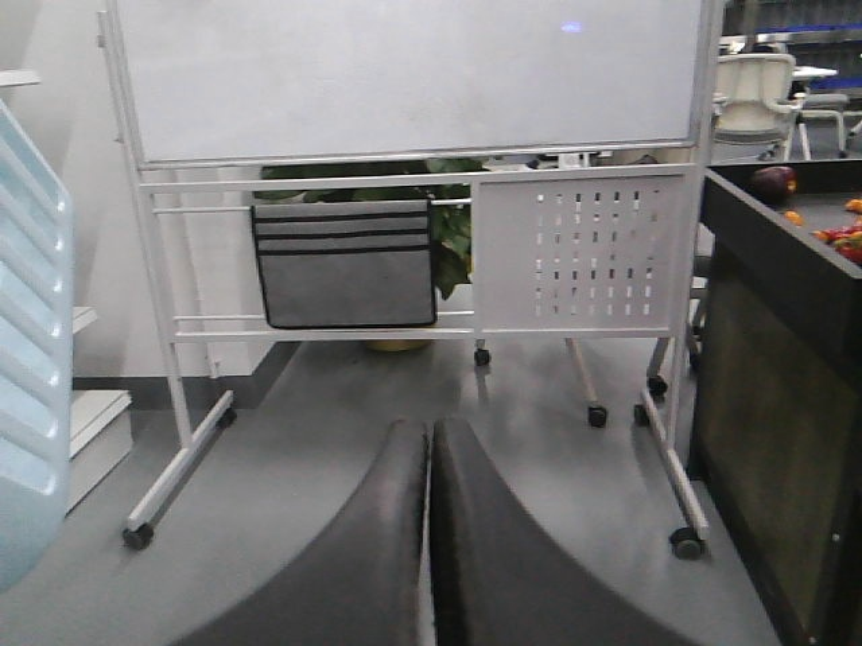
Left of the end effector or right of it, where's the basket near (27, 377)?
The answer is left.
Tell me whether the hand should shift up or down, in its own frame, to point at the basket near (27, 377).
Shift down.
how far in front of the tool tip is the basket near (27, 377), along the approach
Roughly 109 mm ahead of the tips.
